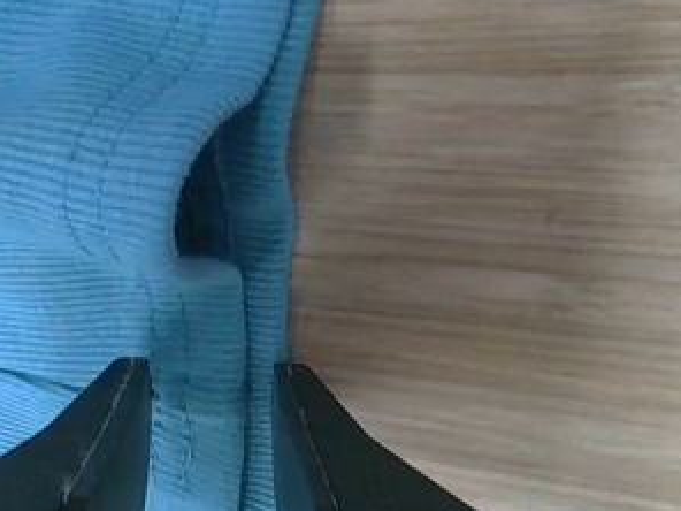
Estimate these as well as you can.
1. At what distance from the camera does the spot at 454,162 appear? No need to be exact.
around 13cm
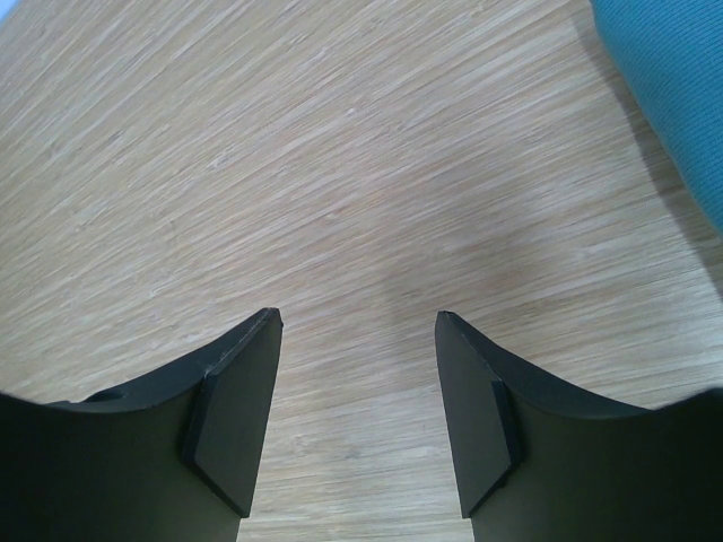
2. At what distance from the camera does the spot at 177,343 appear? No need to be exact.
around 30cm
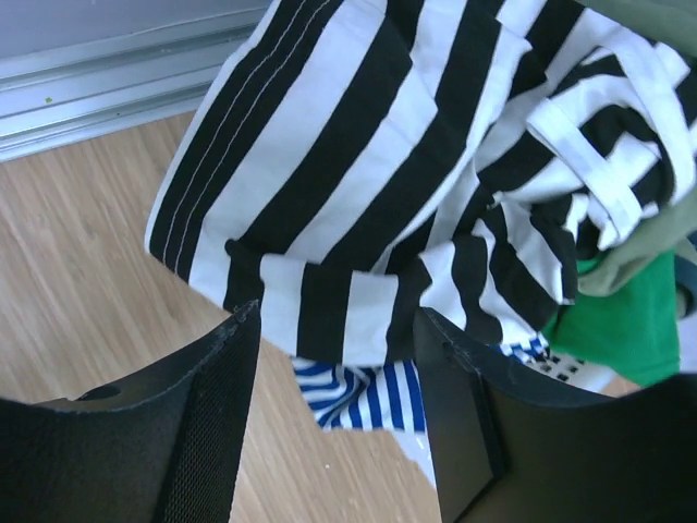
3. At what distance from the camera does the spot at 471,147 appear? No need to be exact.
around 19cm
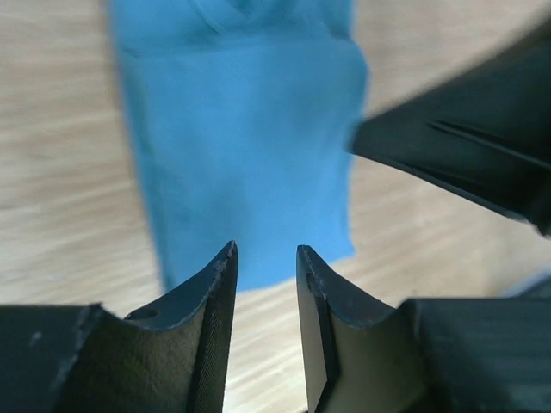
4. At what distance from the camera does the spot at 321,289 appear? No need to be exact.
around 9cm
